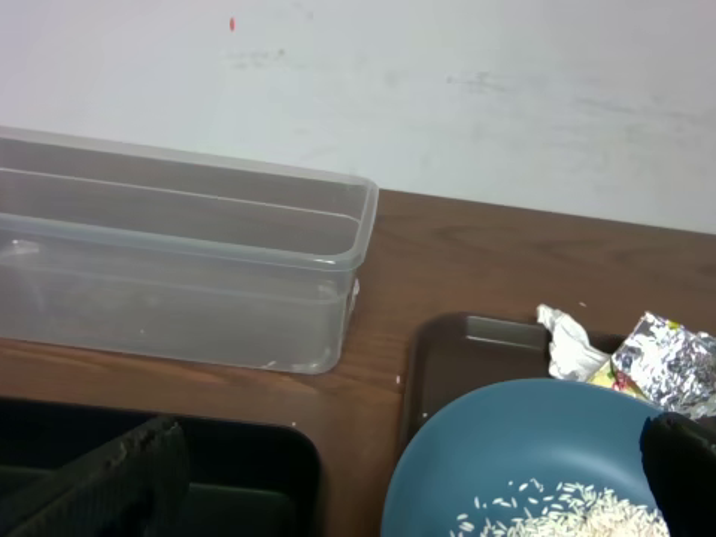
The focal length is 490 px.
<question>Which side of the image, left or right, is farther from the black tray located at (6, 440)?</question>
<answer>right</answer>
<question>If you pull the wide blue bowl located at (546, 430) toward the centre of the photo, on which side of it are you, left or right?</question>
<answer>left</answer>
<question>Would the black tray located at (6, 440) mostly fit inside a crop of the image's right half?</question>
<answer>no</answer>
